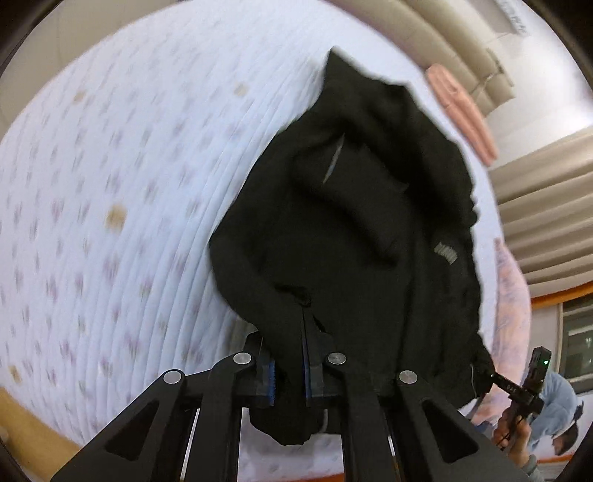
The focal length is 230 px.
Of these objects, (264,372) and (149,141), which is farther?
(149,141)

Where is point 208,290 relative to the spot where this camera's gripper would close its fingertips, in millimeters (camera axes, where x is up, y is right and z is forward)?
(2, -72, 54)

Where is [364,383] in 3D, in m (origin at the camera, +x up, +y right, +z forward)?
(-0.040, 0.021, 0.060)

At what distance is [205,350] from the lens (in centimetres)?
17.1

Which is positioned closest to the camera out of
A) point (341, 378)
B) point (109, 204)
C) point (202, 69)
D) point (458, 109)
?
point (341, 378)

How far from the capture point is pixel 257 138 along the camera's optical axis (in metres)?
0.24

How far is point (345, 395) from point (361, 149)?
0.29 meters

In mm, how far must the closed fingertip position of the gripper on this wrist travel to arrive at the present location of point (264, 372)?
60

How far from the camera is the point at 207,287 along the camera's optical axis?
0.18 meters

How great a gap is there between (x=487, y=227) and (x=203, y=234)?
1.05 meters

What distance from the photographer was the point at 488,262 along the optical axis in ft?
2.10

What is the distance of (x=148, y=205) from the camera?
6.85 inches

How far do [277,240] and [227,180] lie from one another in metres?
0.08

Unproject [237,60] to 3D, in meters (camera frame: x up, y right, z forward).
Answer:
(0.309, -0.093, 0.267)

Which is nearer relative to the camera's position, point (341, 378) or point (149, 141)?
point (341, 378)

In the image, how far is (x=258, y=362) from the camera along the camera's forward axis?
0.253 feet

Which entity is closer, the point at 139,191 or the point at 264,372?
the point at 264,372

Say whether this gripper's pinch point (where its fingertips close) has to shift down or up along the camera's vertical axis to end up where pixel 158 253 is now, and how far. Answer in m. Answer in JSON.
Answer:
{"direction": "up", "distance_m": 0.034}

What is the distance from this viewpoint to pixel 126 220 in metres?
0.16

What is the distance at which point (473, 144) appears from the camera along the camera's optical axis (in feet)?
3.07

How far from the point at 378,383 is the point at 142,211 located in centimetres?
21.1

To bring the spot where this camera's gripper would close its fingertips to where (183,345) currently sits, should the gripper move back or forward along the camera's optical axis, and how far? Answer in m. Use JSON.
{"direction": "forward", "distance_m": 0.035}

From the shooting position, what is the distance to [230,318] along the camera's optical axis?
0.614 ft

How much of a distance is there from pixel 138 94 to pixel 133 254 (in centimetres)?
20.7

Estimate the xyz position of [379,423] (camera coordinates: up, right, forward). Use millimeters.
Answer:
(-44, 22, 44)

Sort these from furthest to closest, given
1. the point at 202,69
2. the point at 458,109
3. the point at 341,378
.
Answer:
1. the point at 458,109
2. the point at 202,69
3. the point at 341,378

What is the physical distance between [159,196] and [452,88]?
1.42m
